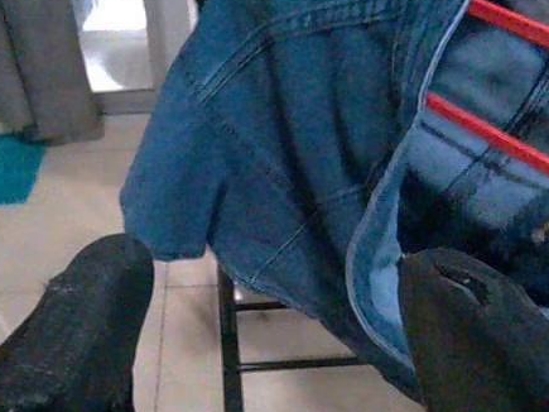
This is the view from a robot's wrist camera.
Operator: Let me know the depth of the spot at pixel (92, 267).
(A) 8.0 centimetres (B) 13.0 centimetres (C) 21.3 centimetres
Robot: (A) 8.0 centimetres
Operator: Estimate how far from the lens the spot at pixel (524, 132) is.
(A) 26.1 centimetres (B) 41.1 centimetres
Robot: (A) 26.1 centimetres
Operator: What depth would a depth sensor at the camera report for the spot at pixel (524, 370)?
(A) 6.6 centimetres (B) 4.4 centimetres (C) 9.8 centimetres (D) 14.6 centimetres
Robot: (A) 6.6 centimetres
